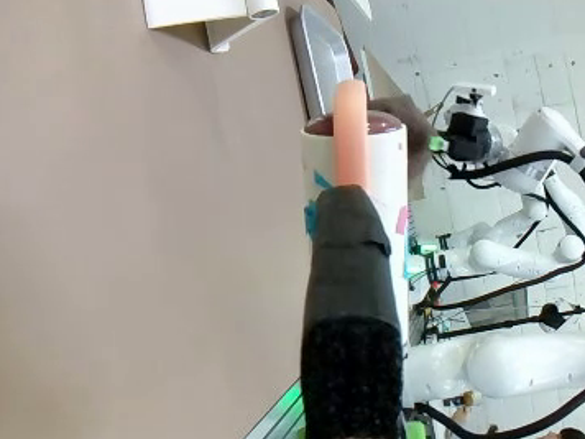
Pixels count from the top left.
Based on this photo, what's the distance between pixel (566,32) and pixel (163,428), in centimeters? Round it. About 447 cm apart.
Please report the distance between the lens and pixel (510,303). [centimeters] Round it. It's about 315 cm away.
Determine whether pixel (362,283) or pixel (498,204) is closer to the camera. Closer: pixel (362,283)
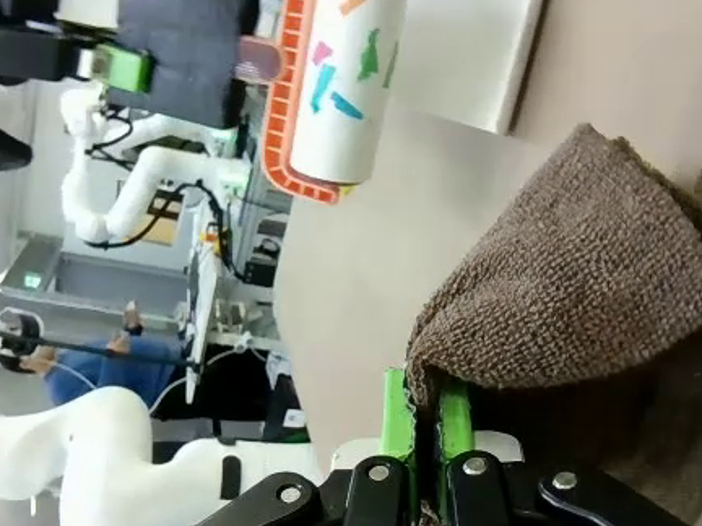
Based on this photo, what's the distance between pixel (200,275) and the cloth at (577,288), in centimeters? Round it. About 245 cm apart.
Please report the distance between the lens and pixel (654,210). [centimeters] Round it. It's about 12 cm away.
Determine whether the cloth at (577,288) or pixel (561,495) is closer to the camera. Closer: pixel (561,495)
